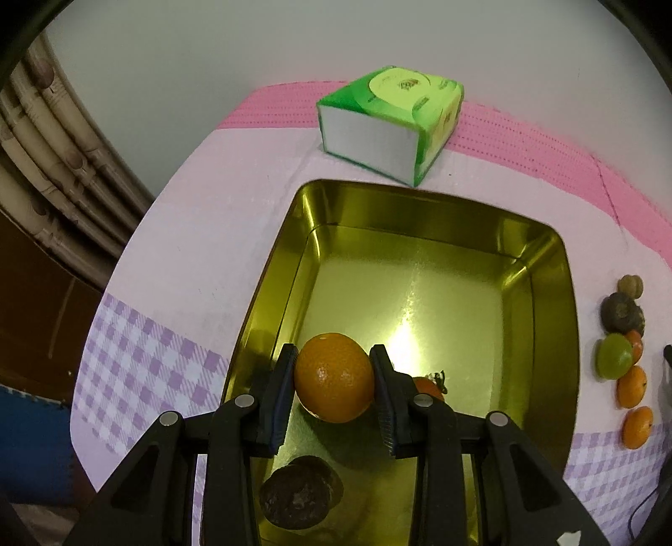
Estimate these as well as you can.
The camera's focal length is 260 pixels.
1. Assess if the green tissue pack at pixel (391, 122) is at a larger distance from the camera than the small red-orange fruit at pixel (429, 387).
Yep.
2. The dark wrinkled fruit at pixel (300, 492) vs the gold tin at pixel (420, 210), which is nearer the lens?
The dark wrinkled fruit.
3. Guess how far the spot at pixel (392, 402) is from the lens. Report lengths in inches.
3.1 in.
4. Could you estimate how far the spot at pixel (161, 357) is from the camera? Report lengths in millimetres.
163 mm.
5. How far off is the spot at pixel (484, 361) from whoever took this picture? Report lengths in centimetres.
14.2 cm.
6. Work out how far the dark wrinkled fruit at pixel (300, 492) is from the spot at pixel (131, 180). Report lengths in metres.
1.061 m.
